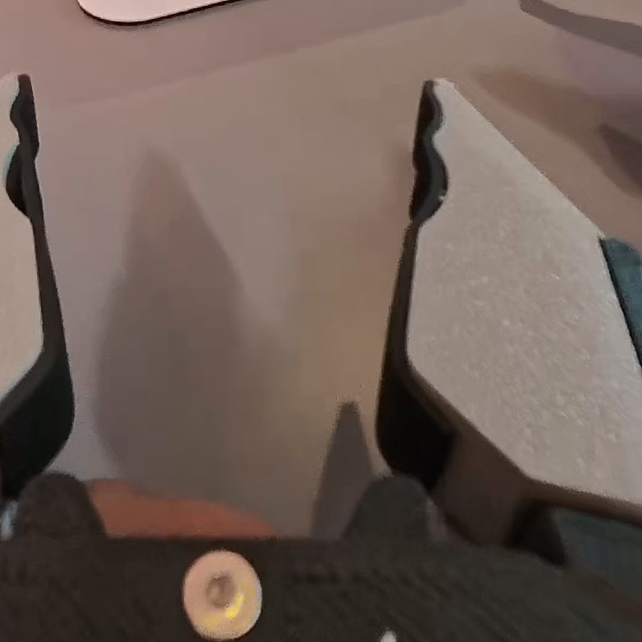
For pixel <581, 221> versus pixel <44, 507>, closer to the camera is pixel <44, 507>.
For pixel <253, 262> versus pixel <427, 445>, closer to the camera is pixel <427, 445>.
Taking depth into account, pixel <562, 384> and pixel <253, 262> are 15 cm apart.
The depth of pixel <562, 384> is 8 cm.
